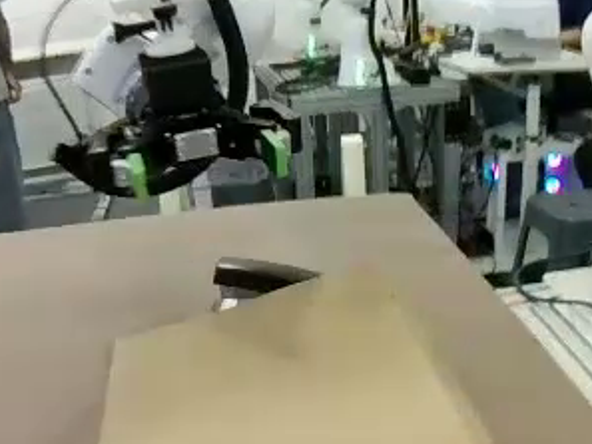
Question: Depth to the spot at pixel (96, 361), please. Measure in inches.
Answer: Roughly 23.9 inches

Question: When you look at this picture and think about how far things are from the camera, which would you say is nearer, the spot at pixel (30, 56) or the spot at pixel (343, 325)?
Answer: The spot at pixel (343, 325)

Question: From the camera, how far is the spot at pixel (88, 347)? Measure in inches.
Answer: Roughly 24.7 inches

